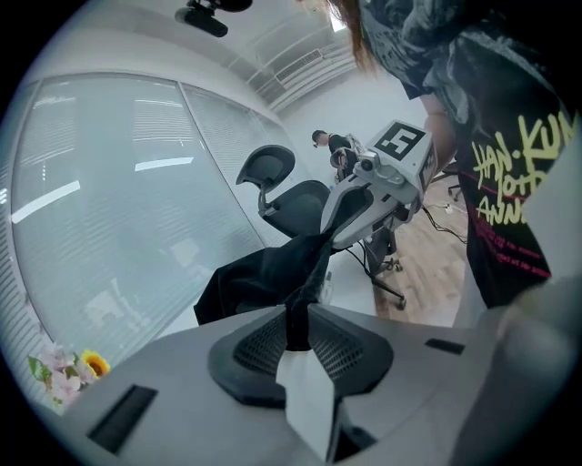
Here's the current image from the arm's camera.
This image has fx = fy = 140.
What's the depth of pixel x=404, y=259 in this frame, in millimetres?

The z-distance from the camera to pixel x=404, y=259 is 1079 mm.

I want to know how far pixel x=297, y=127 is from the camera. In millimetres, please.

The z-distance from the camera to pixel x=297, y=127 is 2490 mm.

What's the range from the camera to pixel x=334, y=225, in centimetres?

Along the camera's viewing axis, pixel x=334, y=225 is 19.2 cm out.

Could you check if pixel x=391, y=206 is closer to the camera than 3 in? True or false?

False.

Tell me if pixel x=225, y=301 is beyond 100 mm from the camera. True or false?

True.

